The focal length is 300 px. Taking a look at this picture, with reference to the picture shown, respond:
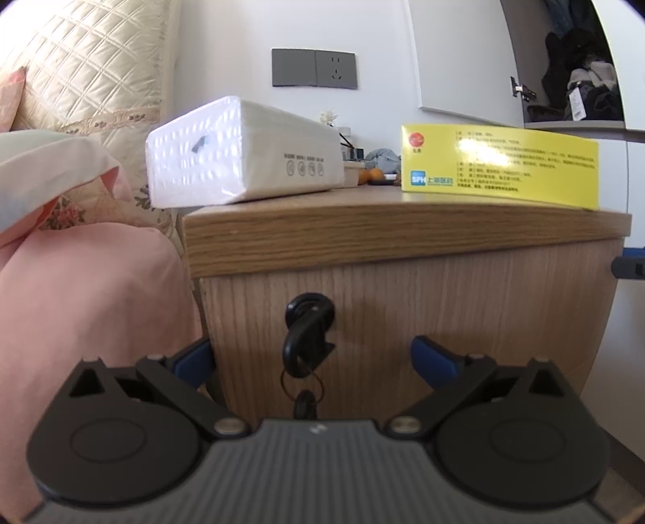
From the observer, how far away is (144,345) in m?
0.192

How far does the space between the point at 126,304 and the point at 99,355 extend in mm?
61

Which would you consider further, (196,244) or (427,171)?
(427,171)

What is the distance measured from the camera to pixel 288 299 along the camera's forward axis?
129 millimetres

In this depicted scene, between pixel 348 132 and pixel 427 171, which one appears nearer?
pixel 427 171

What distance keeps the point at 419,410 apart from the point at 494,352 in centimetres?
14.7

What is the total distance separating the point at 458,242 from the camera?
0.132m

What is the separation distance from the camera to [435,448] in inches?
2.01

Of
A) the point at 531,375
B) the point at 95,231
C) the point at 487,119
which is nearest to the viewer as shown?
the point at 531,375

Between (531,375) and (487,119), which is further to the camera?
(487,119)

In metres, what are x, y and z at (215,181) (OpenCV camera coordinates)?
(-0.054, -0.045, 0.144)

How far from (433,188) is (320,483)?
204 mm

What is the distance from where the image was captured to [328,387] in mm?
149

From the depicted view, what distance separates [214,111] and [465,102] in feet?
2.151

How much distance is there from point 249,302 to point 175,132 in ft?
0.372

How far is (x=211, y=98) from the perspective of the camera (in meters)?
0.463

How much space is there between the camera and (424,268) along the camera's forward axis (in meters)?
0.141

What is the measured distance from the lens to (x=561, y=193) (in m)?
0.156

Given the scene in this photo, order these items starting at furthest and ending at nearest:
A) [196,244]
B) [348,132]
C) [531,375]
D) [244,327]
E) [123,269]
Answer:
[348,132] > [123,269] > [244,327] > [196,244] > [531,375]

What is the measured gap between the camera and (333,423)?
0.200 feet

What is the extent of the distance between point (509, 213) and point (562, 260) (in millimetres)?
89

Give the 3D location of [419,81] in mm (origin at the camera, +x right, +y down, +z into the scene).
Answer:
(215, -401, 526)

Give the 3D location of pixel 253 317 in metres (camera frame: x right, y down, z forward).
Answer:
(-0.030, 0.022, 0.128)
